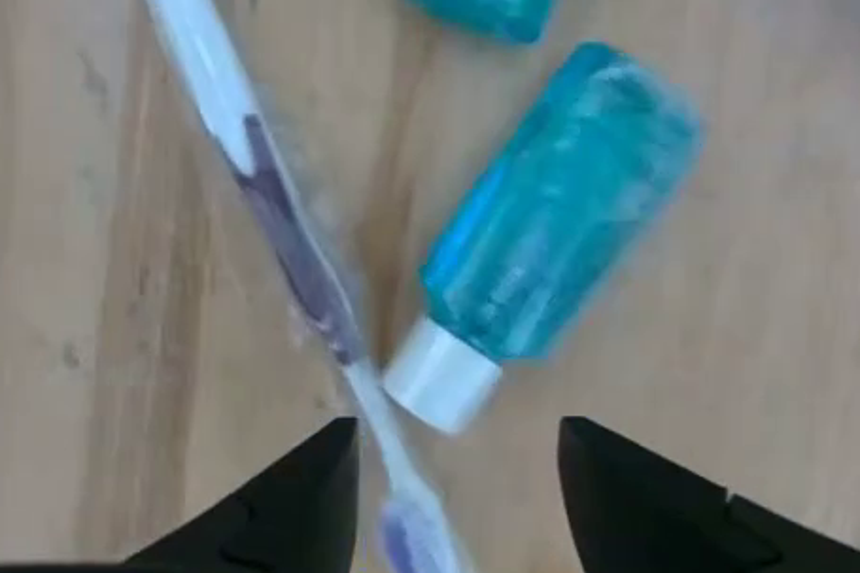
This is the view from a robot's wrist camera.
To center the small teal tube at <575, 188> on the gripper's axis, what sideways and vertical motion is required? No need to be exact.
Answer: Right 29mm, up 39mm.
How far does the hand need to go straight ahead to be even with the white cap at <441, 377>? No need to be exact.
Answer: 37mm.
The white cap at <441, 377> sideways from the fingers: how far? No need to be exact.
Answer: Left 1mm.
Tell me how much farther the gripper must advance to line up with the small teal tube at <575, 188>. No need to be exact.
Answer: 44mm.
